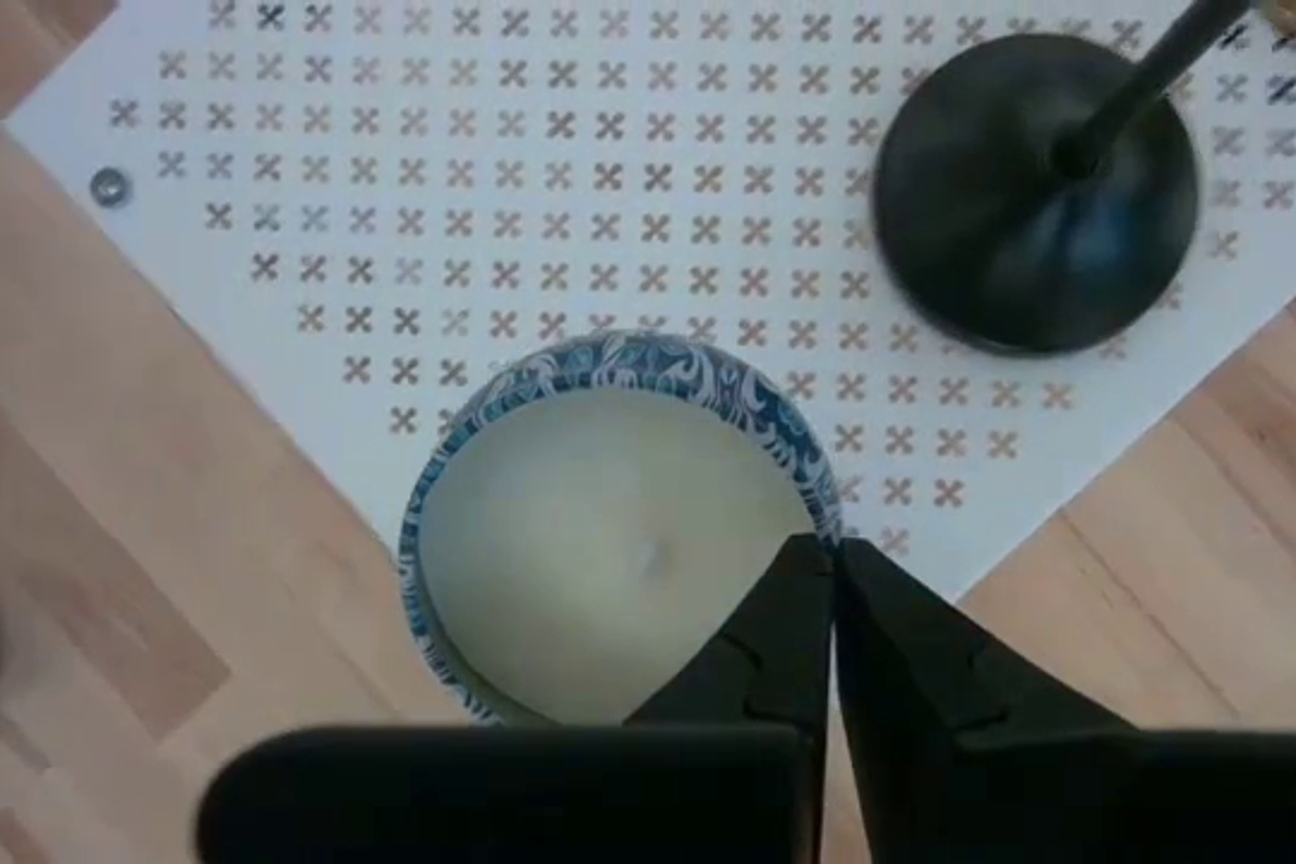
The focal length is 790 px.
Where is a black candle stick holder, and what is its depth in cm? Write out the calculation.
Location: (1035, 178)
Edge pixels: (897, 121), (1198, 193)
Size in pixels = √((1198 − 897)² + (193 − 121)²) = 309 px
Physical size ≈ 6.3 cm
Distance from the camera = focal length × physical size / size in pixels = 790 × 6.3 / 309 = 16.1 cm
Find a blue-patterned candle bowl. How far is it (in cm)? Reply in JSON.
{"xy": [673, 368], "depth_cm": 10.8}
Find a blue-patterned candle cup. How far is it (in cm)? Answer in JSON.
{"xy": [625, 476], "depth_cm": 11.3}
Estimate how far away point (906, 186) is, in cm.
16.2
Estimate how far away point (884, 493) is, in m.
0.173
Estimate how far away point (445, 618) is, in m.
0.116
